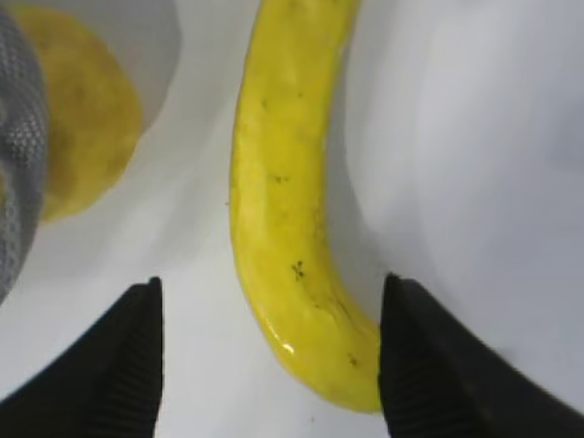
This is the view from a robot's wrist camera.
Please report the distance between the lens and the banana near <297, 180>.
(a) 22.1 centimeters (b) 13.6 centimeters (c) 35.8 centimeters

(a) 22.1 centimeters

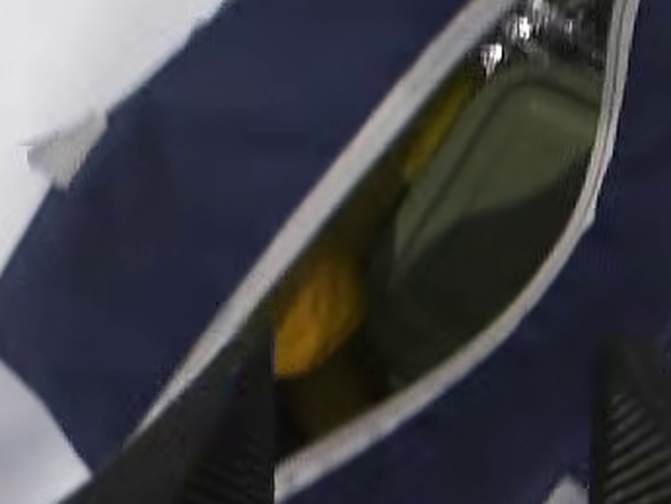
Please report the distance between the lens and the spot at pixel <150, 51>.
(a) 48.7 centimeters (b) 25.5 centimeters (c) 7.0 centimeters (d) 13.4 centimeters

(a) 48.7 centimeters

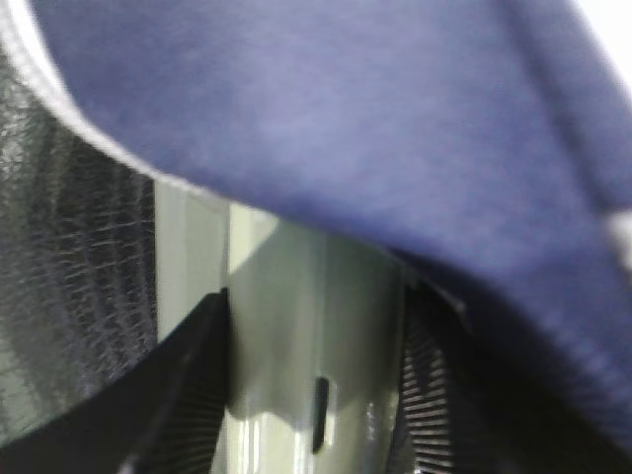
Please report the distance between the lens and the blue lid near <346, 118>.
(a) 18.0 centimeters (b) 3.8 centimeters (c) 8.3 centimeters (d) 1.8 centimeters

(c) 8.3 centimeters

